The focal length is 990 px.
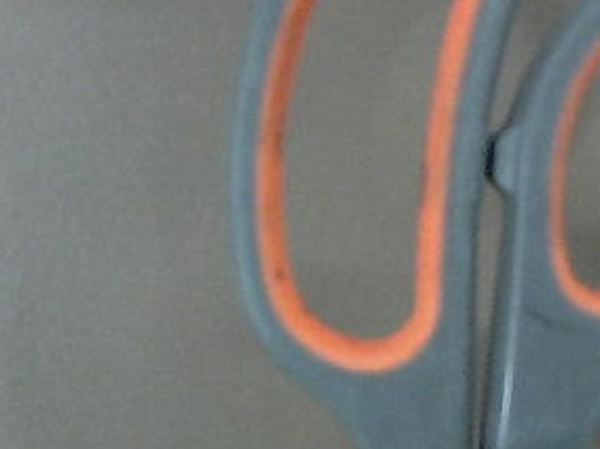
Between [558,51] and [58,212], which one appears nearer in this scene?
[558,51]

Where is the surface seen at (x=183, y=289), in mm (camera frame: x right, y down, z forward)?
(-22, 12, 188)

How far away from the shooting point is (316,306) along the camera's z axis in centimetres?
18.5

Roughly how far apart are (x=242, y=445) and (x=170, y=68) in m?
0.072

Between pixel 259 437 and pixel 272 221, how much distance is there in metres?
0.050

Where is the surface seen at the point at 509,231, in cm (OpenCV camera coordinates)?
(2.7, 0.1, 12.7)

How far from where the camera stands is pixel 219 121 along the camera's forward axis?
183 mm

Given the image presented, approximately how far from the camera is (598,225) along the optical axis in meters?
0.177

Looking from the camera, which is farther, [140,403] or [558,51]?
[140,403]

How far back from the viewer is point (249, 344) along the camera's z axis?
0.188 metres

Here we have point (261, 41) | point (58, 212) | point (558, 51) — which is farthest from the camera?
point (58, 212)

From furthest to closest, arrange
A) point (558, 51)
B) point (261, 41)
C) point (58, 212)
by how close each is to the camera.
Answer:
point (58, 212), point (261, 41), point (558, 51)

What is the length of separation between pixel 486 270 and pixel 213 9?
6.7 centimetres

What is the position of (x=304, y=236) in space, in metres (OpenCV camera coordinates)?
(0.001, 0.002, 0.184)

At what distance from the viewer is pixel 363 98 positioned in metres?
0.179

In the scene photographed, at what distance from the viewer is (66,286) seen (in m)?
0.190

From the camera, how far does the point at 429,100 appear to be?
179 millimetres

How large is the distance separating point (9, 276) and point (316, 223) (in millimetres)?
58

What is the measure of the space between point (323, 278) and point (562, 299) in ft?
0.217

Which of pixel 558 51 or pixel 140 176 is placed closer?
pixel 558 51

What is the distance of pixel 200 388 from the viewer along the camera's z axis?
190mm

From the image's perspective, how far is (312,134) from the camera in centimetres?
18.1

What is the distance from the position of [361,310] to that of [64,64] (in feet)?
0.228
